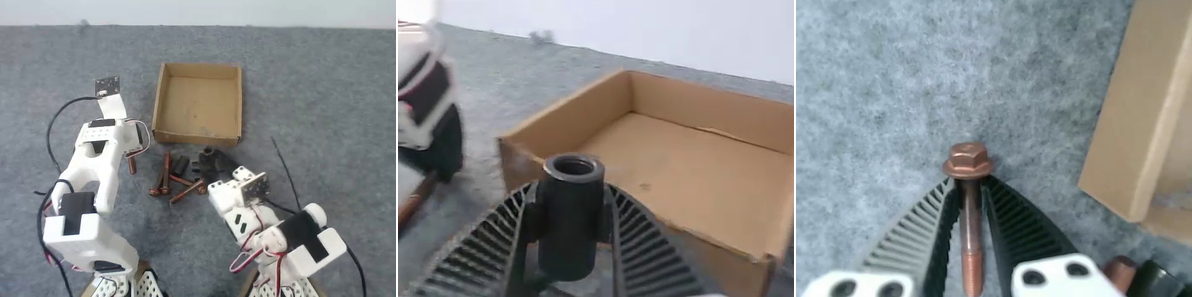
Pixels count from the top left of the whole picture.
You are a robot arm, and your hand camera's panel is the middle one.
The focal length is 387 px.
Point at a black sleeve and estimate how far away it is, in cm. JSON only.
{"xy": [569, 236], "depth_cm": 11.2}
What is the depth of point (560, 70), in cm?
44.6
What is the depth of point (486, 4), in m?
0.56
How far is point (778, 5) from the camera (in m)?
0.37
